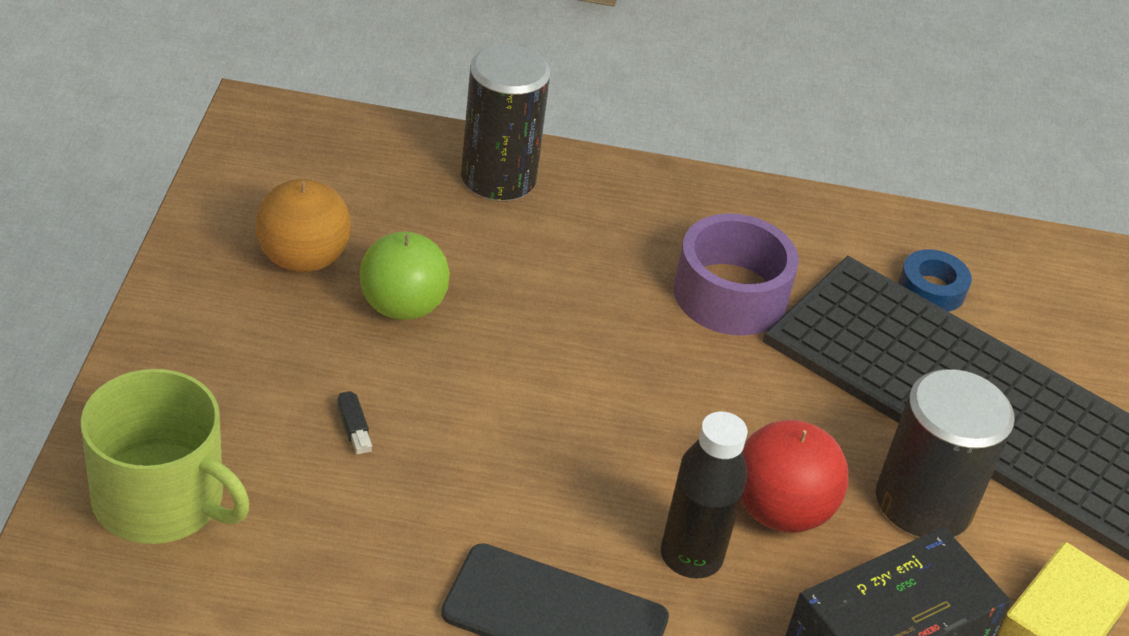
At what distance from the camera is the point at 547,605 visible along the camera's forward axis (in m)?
1.151

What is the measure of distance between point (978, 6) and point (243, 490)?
7.703ft

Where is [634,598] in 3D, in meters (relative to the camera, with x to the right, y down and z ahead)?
(0.048, 0.192, 1.163)

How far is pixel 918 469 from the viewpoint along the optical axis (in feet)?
3.925

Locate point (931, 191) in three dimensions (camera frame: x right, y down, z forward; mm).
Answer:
(589, -203, 2734)

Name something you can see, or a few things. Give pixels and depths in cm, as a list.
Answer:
- can (504, 122): 139.6 cm

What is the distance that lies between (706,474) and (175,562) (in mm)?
364

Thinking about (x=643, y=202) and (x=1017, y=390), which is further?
(x=643, y=202)

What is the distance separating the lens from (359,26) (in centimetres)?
288.7

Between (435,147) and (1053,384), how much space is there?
1.848 feet

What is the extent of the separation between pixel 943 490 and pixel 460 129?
0.567 meters

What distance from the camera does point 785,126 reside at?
2817 mm

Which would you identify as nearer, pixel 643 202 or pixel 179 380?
pixel 179 380

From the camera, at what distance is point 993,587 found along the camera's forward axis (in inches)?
44.04

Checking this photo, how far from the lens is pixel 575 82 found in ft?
9.317

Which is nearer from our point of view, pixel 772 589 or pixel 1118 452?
pixel 772 589

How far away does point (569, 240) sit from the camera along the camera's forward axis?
4.705 feet

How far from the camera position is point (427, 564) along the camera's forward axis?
1.175 m
